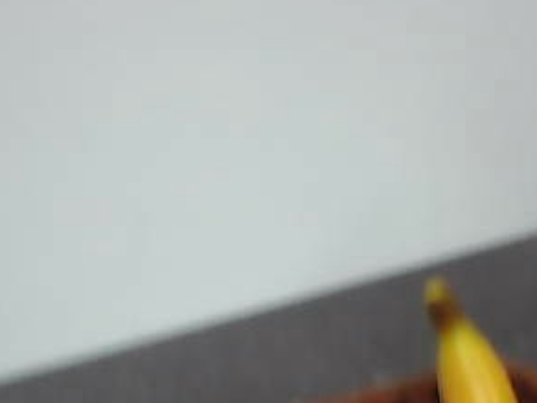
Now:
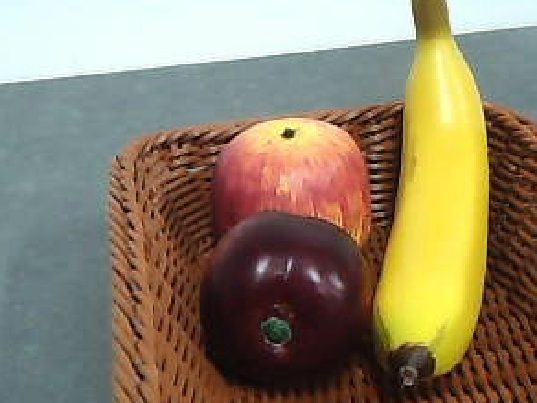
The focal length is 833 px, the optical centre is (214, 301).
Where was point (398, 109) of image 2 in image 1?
[433, 387]
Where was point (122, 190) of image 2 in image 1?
out of view
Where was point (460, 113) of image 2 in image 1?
[489, 391]
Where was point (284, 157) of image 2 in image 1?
out of view
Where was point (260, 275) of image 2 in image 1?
out of view
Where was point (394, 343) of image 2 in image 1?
out of view
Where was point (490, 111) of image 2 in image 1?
[517, 375]
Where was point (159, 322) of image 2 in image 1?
out of view
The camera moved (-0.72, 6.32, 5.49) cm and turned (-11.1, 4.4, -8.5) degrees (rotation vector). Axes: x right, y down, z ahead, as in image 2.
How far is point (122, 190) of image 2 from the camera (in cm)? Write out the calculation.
Match in image 1: out of view, so can't triangulate
Depth: about 35.6 cm
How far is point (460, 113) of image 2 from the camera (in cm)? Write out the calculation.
Match in image 1: (489, 391)
Lens distortion: small
Corrected for the turn = (489, 391) rotated by (11.1, -4.4, 8.5) degrees = (414, 263)
Shift in y = 263 - 113 = 150 px
Pixels from centre = 263 - 301 = -38 px
Depth = (focal length * move down - pixels from centre * move ahead) / shift = (833 * 6.32 - (-38) * 5.49) / 150 = (5264.56 - (-208.62)) / 150 = 5473.18 / 150 = 36.5 cm
